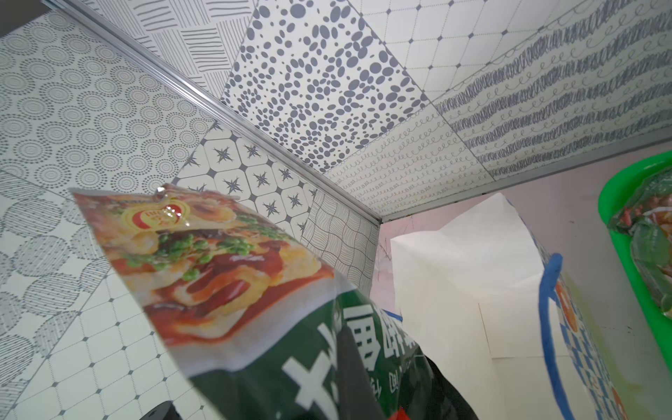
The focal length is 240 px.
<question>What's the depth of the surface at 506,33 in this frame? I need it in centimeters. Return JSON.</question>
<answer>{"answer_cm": 34.6}</answer>
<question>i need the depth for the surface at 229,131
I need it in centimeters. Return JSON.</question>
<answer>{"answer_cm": 62.9}</answer>
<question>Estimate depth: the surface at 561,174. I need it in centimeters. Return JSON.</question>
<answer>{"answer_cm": 46.3}</answer>
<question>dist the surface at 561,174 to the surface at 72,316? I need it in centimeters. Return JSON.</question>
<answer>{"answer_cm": 90.4}</answer>
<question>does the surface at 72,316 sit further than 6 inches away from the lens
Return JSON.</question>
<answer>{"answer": true}</answer>
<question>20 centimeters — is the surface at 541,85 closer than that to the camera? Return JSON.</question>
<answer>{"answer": false}</answer>
